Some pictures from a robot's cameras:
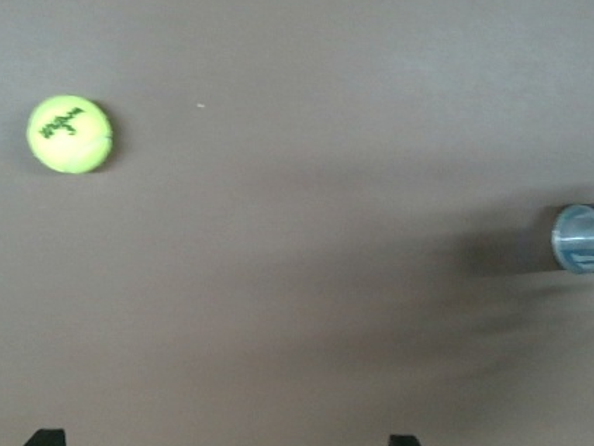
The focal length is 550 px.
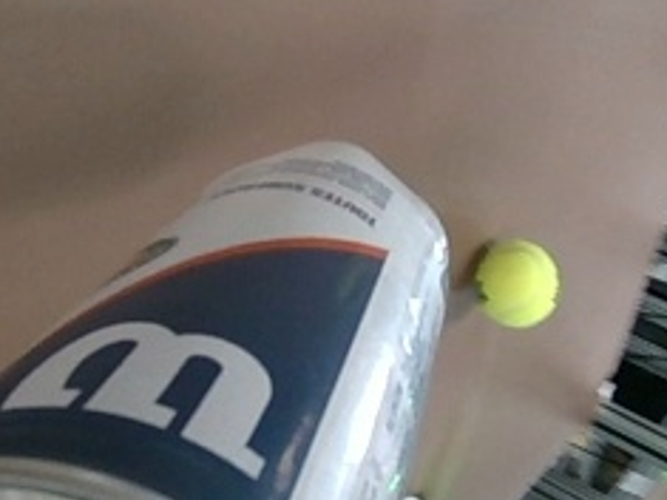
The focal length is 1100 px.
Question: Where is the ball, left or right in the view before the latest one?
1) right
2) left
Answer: 2

